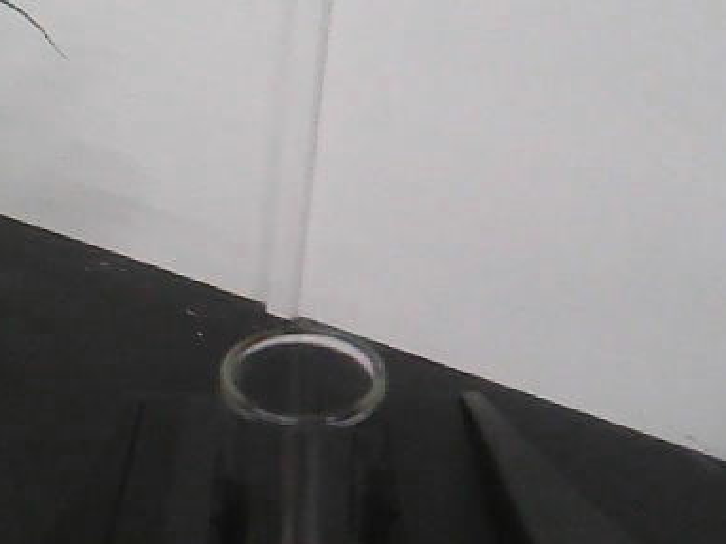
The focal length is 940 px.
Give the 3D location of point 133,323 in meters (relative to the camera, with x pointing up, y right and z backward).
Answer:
(-0.047, -0.209, -0.842)

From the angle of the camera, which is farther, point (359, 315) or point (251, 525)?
point (359, 315)

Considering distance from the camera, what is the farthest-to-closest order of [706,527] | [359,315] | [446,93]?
1. [359,315]
2. [446,93]
3. [706,527]

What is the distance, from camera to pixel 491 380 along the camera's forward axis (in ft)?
2.72

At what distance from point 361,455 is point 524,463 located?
0.02m

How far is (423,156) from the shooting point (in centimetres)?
78.2

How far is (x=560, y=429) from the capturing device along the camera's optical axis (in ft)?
2.54

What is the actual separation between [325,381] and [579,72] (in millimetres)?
635

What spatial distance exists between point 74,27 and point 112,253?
0.772ft

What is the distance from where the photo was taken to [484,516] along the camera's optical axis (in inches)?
3.82

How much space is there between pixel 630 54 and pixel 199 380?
42.0cm

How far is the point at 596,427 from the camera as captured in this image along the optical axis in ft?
2.57

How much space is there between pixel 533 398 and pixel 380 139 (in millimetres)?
255

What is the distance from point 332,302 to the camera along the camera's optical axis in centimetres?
87.3

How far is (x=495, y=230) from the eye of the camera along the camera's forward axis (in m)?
0.78

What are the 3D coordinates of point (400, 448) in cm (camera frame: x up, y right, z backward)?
(-2.0, 0.4, -10.7)

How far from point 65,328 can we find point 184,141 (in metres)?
0.21

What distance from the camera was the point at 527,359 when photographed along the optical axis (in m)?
0.81

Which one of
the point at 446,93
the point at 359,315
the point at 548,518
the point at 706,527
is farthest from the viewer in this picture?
the point at 359,315

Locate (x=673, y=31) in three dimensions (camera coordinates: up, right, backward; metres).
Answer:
(0.170, 0.218, -0.670)

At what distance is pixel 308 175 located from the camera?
833 millimetres

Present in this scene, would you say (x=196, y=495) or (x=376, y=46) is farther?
(x=376, y=46)

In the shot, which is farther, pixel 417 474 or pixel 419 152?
pixel 419 152
